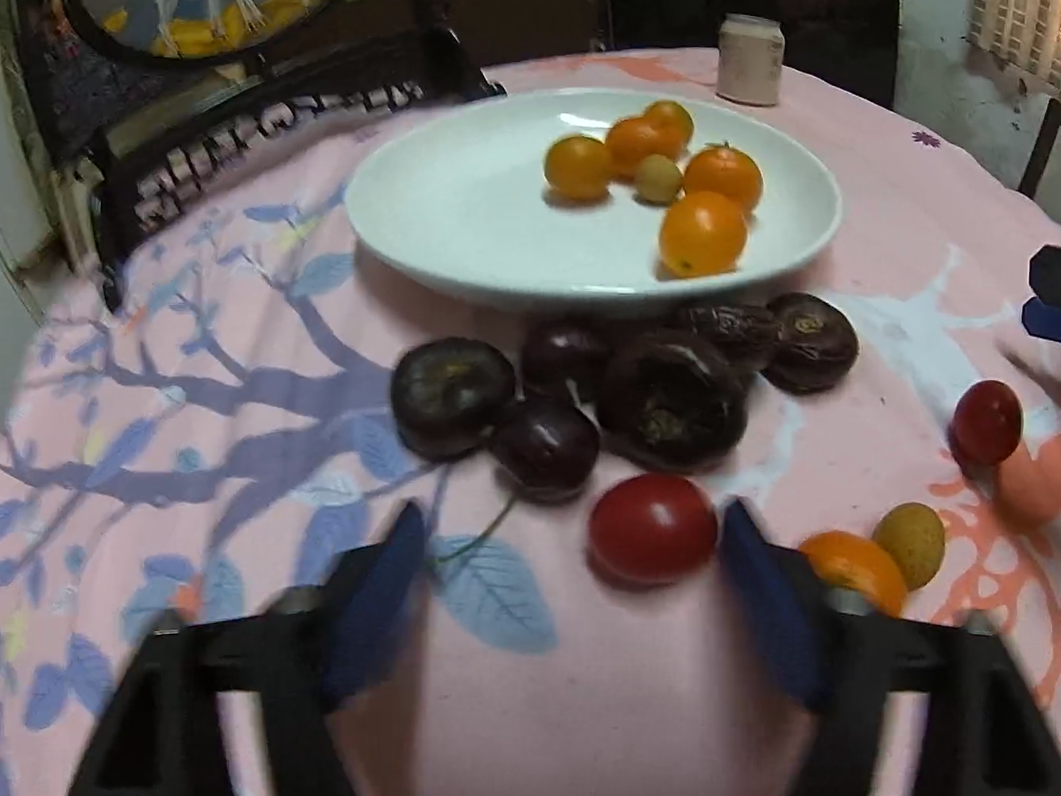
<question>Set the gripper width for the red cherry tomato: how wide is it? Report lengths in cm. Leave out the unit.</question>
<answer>3</answer>
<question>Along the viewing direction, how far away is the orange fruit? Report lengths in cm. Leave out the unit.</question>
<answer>9</answer>
